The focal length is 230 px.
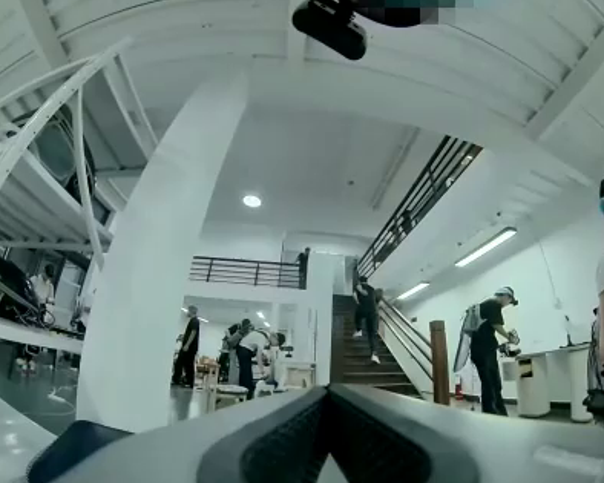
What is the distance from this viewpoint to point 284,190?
272.39 inches

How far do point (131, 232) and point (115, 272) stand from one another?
5.96 inches

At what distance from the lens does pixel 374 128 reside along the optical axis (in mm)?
5013

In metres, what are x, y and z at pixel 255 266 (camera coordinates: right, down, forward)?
(-1.375, 0.704, 6.693)

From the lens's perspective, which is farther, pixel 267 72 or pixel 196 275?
pixel 196 275

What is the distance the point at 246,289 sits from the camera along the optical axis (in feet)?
19.712

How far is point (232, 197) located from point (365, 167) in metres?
4.071

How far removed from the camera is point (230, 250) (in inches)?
273.29

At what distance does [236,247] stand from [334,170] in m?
3.658

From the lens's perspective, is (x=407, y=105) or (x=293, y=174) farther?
(x=293, y=174)

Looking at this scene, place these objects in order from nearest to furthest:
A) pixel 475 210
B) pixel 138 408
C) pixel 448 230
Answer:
1. pixel 138 408
2. pixel 475 210
3. pixel 448 230

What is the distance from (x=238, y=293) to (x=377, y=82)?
5.577 m

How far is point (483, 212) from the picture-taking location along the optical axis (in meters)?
2.511

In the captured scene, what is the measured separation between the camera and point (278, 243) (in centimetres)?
734.4

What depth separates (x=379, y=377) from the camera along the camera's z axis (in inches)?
105.97

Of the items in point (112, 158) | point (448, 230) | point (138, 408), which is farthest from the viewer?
point (448, 230)

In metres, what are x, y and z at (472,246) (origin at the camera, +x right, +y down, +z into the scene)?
(2.763, 0.004, 3.216)

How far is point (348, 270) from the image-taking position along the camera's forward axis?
7.263 metres

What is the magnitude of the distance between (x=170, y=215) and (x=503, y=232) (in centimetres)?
341.1

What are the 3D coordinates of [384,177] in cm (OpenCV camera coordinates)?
(228.5, -186.0, 627.7)

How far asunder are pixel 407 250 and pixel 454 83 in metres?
2.787

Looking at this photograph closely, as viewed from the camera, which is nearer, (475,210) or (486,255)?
(475,210)

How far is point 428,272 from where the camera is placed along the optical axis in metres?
4.265
